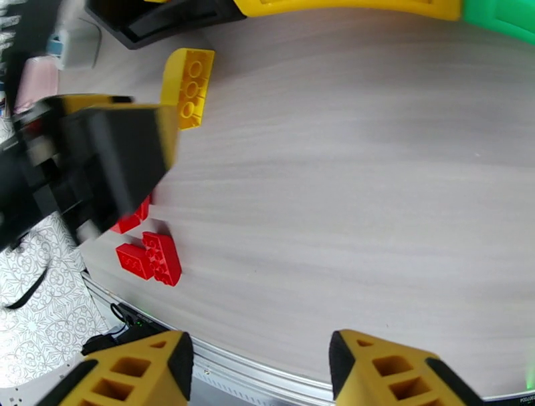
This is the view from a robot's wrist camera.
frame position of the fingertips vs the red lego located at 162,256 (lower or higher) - Lower
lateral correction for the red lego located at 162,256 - Left
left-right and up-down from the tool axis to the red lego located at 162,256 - 112 millimetres left / 92 millimetres down
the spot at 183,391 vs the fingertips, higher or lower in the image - Lower
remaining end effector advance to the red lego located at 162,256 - 170 millimetres
